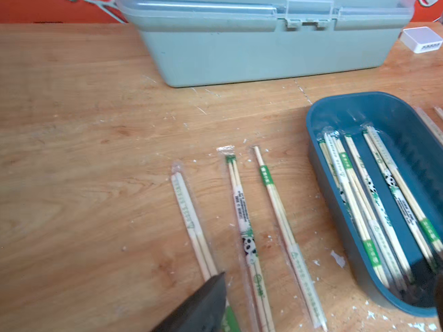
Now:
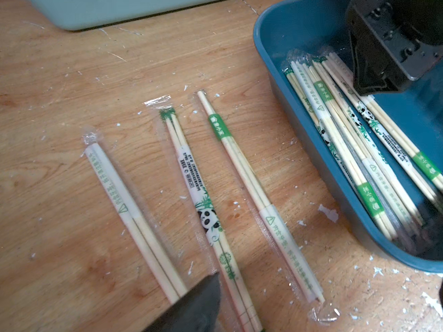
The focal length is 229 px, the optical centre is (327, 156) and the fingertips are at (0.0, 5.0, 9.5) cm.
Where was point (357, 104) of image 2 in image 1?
[371, 175]
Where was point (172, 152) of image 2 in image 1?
[229, 188]
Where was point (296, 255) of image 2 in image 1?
[310, 287]
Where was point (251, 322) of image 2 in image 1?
out of view
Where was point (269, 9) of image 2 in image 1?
[320, 99]
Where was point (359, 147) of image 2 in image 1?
[367, 210]
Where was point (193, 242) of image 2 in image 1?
[235, 261]
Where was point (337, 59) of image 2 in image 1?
[360, 137]
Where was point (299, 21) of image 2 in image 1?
[338, 109]
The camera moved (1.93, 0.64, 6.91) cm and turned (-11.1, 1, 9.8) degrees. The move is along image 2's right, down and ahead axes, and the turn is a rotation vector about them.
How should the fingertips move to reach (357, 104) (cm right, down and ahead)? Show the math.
In image 1: (371, 175)
Lens distortion: small, but non-square pixels can throw off triangulation
Depth by eye ≈ 24.3 cm
Right of the camera ≈ 3.2 cm
Down from the camera ≈ -5.2 cm
Offset = (right, down, depth) − fingertips = (3.2, -5.2, 24.3) − (0.0, 5.0, 9.5) = (3.2, -10.2, 14.8) cm
Between the fingers? no
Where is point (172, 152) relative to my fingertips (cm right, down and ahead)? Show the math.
In image 1: (229, 188)
Lens distortion: small
Corrected for the turn = (229, 188) rotated by (11.1, -1, -9.8) degrees = (229, 160)
Parallax in x = 229 − 172 = 57 px
Pixels from centre = 229 − 327 = -98 px
Depth = (focal length × move right − pixels from centre × move ahead) / parallax = (229 × 1.93 − (-98) × 6.91) / 57 = (441.97 − (-677.18)) / 57 = 1119.15 / 57 = 19.6 cm
Right of the camera = (x − centre x) × depth / focal length = (172 − 327) × 19.6 / 229 = -13.3 cm
Down from the camera = (y − centre y) × depth / focal length = (152 − 156) × 19.6 / 229 = -0.3 cm
Offset = (right, down, depth) − fingertips = (-13.3, -0.3, 19.6) − (0.0, 5.0, 9.5) = (-13.3, -5.3, 10.1) cm
Between the fingers? no
